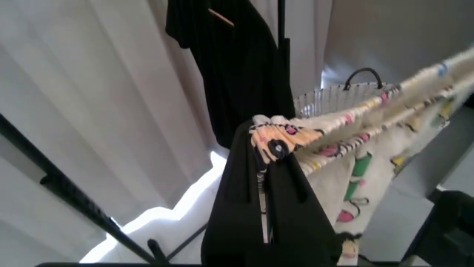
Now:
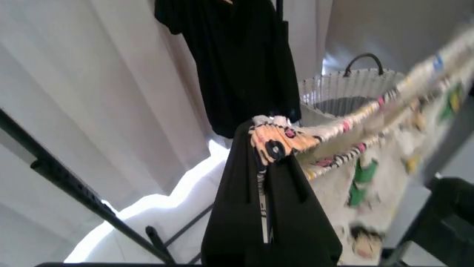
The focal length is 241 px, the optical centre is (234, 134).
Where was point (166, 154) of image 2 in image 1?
[169, 167]
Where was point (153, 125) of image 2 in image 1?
[157, 139]
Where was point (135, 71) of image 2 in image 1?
[140, 86]
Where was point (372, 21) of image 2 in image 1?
[370, 36]
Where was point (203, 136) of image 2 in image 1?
[205, 147]
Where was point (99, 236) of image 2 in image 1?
[102, 252]
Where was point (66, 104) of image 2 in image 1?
[73, 119]
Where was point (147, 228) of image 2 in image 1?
[149, 240]
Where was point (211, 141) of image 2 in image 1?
[212, 152]
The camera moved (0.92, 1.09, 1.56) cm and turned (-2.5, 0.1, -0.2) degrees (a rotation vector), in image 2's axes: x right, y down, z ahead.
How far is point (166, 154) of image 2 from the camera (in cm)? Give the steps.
In image 1: (169, 167)
Lens distortion: small
Corrected for the turn = (169, 167) rotated by (2.5, -0.1, 0.2) degrees = (169, 156)
Shift in x = 169 - 166 = 3 px, too small to triangulate
Depth by eye: about 121.6 cm
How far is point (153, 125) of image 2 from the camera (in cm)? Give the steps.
In image 1: (157, 139)
Lens distortion: small
Corrected for the turn = (157, 139) rotated by (2.5, -0.1, 0.2) degrees = (157, 128)
Shift in x = 157 - 153 = 4 px, too small to triangulate
Depth by eye: about 110.0 cm
